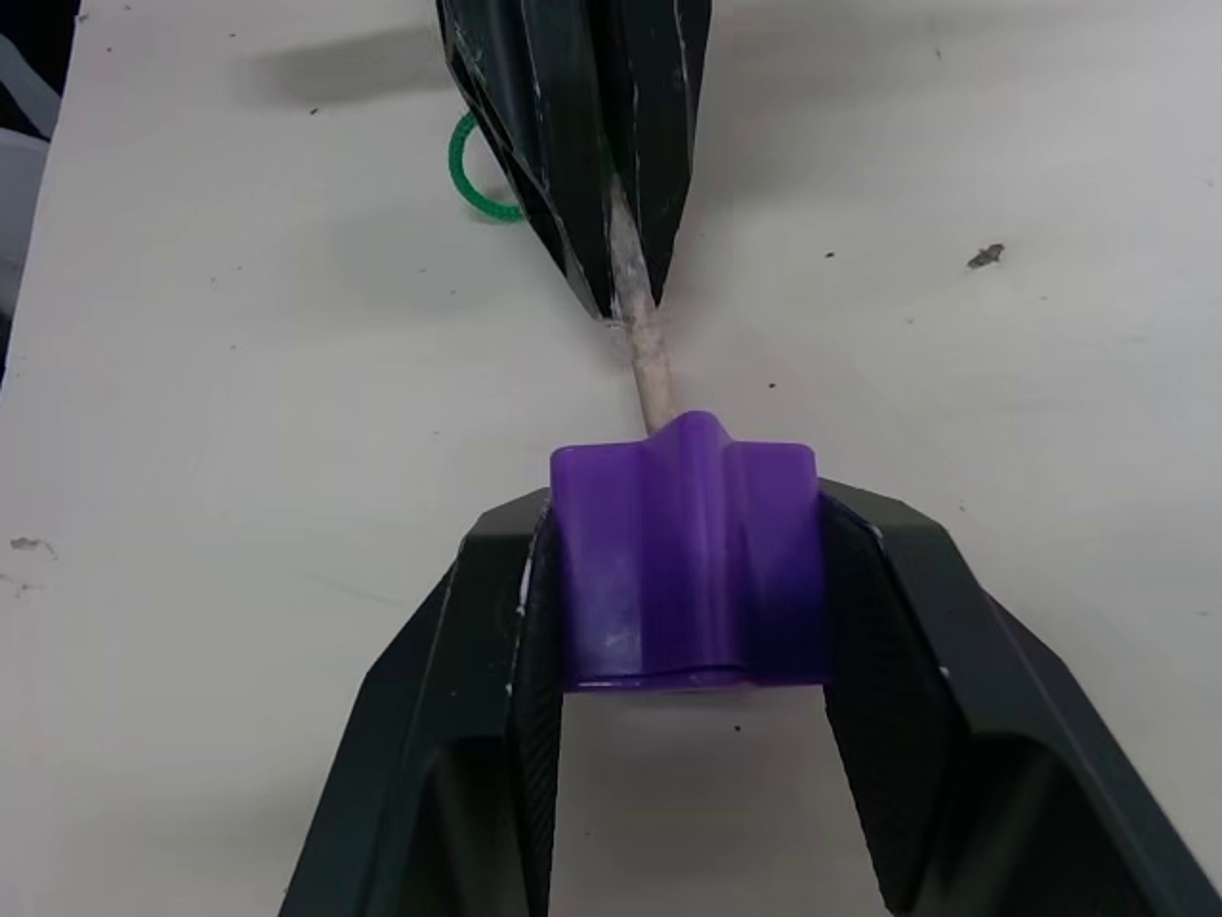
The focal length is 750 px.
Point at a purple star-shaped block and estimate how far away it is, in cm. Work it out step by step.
Position in the image: (688, 554)
Opposite edges: (680, 416), (696, 688)
Size in the image = √((696 - 680)² + (688 - 416)²) = 272 px
Real size ≈ 2.9 cm
Distance from the camera = focal length · real size / size in the image = 750 · 2.9 / 272 = 8.0 cm
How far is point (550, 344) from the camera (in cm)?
12.1
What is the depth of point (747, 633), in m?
0.08
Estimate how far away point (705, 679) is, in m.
0.08
